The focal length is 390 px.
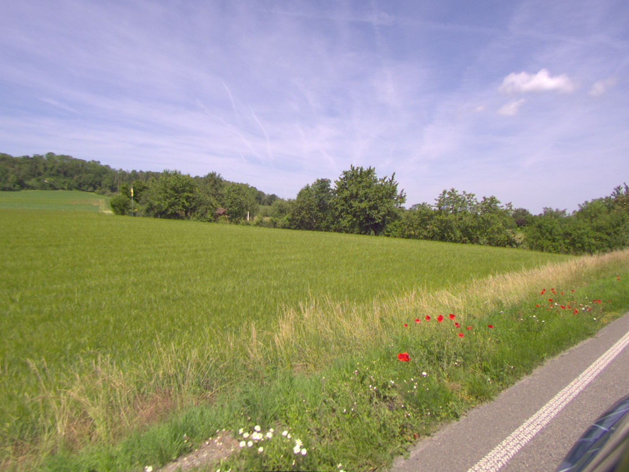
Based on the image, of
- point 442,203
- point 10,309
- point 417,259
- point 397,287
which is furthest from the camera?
point 442,203

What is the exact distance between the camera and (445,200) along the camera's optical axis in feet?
166

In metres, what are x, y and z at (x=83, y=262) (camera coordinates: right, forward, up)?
(-9.55, 15.59, -1.04)

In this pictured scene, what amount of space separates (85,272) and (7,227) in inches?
897

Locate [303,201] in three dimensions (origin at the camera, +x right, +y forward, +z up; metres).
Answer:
(-1.55, 53.30, 4.56)

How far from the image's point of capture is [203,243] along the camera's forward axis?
24.8 metres

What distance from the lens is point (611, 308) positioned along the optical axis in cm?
821

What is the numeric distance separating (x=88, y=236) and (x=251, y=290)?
18.7 metres

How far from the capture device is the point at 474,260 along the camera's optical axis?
24.1 metres

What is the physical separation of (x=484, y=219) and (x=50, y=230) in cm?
4385

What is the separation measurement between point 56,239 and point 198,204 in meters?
37.9

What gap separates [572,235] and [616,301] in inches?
1754

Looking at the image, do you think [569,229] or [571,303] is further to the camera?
[569,229]

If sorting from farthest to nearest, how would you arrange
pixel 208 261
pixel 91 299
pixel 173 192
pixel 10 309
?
pixel 173 192 > pixel 208 261 > pixel 91 299 > pixel 10 309

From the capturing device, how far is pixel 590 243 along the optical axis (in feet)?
147

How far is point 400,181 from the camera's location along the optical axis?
178ft

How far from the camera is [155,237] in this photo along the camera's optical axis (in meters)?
27.3

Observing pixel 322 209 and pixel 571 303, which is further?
pixel 322 209

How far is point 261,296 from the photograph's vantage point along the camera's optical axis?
11092mm

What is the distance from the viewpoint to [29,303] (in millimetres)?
9367

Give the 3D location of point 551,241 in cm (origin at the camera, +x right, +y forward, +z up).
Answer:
(2692, 4617, -61)

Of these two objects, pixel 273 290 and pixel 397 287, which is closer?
pixel 273 290

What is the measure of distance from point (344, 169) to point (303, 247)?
1160 inches
